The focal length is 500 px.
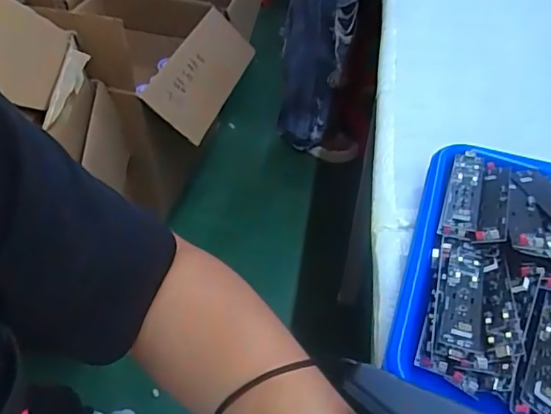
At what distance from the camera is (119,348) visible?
304 millimetres

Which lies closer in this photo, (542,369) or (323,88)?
(542,369)

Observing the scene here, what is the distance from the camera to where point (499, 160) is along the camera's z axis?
43.0 centimetres

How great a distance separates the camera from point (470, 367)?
12.17 inches

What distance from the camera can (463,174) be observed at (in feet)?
1.37

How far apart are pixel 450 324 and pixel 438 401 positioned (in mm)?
110

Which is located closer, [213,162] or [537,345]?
[537,345]

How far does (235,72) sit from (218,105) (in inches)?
5.05

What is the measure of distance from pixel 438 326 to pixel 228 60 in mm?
1139

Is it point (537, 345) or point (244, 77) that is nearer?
point (537, 345)

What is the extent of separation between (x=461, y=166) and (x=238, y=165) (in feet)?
4.55

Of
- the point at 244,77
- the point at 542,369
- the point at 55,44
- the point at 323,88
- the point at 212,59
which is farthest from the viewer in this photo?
the point at 244,77

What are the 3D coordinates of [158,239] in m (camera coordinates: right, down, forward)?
(-0.075, 0.021, 0.323)

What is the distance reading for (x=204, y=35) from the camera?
4.435 feet

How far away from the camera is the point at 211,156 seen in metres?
1.80

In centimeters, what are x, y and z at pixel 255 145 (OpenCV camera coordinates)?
(-6.7, -21.0, 171.8)

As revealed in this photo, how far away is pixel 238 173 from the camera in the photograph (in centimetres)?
179.6

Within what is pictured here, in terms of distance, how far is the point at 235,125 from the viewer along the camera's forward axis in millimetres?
1695

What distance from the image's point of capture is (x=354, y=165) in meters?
1.58

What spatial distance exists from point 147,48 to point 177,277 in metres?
1.36

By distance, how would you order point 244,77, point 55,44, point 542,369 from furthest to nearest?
point 244,77, point 55,44, point 542,369

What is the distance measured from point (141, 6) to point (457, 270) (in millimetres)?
1349

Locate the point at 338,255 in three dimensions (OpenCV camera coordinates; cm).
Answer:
(22.0, 17.0, 176.0)
